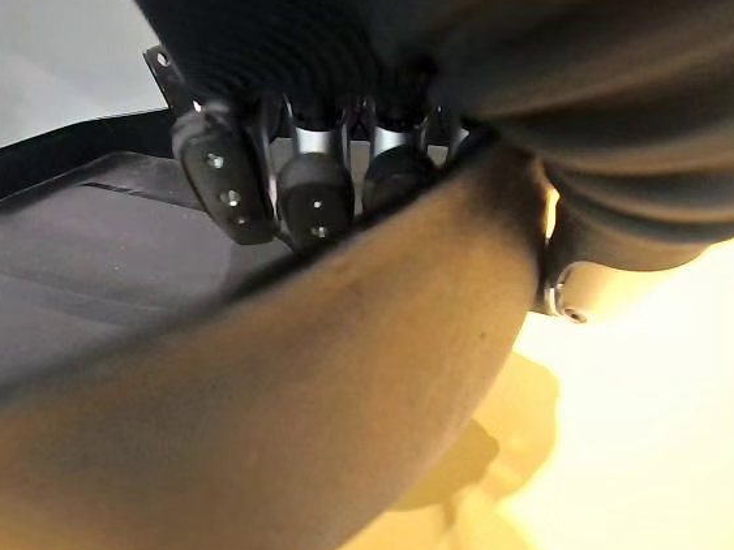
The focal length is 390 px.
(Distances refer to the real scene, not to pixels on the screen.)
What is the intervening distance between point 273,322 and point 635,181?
6.3cm

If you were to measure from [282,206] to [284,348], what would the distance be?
1.90 inches

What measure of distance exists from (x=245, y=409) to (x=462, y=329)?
0.05 m

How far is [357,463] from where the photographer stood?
0.09 metres

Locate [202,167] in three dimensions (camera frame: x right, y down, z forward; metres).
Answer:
(-0.040, -0.026, 0.096)

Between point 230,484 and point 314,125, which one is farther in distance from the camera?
point 314,125

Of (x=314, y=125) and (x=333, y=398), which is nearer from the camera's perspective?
(x=333, y=398)

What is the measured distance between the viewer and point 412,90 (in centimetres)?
7.8

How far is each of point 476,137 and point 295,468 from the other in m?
0.08

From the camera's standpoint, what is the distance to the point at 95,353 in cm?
6.0

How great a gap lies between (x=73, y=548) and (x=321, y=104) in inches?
3.88

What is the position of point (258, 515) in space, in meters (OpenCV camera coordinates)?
(-0.022, 0.049, 0.079)

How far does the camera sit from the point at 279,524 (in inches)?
3.27

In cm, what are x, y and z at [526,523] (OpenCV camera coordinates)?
(5.8, 9.0, 14.1)

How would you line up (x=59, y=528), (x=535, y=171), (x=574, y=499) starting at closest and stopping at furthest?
(x=59, y=528)
(x=535, y=171)
(x=574, y=499)

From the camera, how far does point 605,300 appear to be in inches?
3.89

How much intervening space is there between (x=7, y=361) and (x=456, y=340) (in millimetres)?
189

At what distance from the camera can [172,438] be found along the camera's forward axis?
6.6cm

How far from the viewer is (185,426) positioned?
66mm

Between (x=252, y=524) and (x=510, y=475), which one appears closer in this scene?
(x=252, y=524)

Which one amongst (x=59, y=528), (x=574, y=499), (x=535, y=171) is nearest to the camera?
(x=59, y=528)

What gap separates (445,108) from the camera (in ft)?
0.24

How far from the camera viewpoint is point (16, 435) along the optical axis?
0.05 meters
